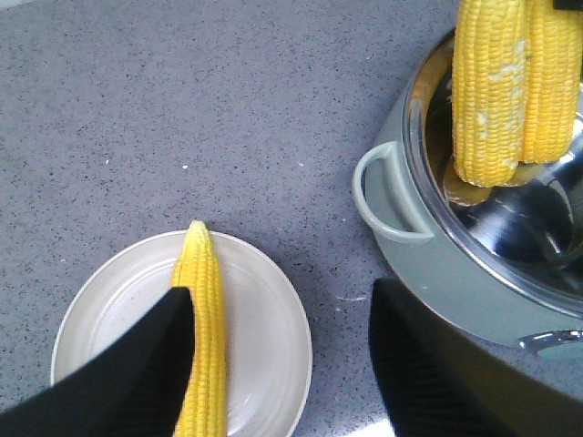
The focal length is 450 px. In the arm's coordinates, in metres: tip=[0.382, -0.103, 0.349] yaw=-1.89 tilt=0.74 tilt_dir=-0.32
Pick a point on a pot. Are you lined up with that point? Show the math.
Pot: at (490, 257)
Going straight down, the gripper lands at: (273, 352)
Gap right in the picture ≈ 0.129 m
Gap up in the picture ≈ 0.050 m
Picture right, in the arm's axes = (cos(yaw), sin(yaw)) = (cos(-1.89), sin(-1.89)) = (-0.314, -0.949)
Picture up, in the arm's axes = (-sin(yaw), cos(yaw)) = (0.949, -0.314)
Move = gap right · picture right + gap up · picture up = 0.129 · (-0.314, -0.949) + 0.050 · (0.949, -0.314) = (0.007, -0.138) m
Goal = tip + move = (0.382, -0.103) + (0.007, -0.138) = (0.389, -0.241) m
Distance to move = √(0.007² + (-0.138)²) = 0.138 m
Lined up (within 0.02 m)? 0.138 ≥ 0.02, so no
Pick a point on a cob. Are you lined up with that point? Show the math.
Cob: at (203, 413)
Going straight down, the gripper lands at: (273, 352)
Gap right in the picture ≈ -0.048 m
Gap up in the picture ≈ -0.041 m
Picture right, in the arm's axes = (cos(yaw), sin(yaw)) = (cos(-1.89), sin(-1.89)) = (-0.314, -0.949)
Picture up, in the arm's axes = (-sin(yaw), cos(yaw)) = (0.949, -0.314)
Move = gap right · picture right + gap up · picture up = -0.048 · (-0.314, -0.949) + (-0.041) · (0.949, -0.314) = (-0.024, 0.058) m
Goal = tip + move = (0.382, -0.103) + (-0.024, 0.058) = (0.358, -0.045) m
Distance to move = √((-0.024)² + 0.058²) = 0.063 m
Lined up (within 0.02 m)? 0.063 ≥ 0.02, so no
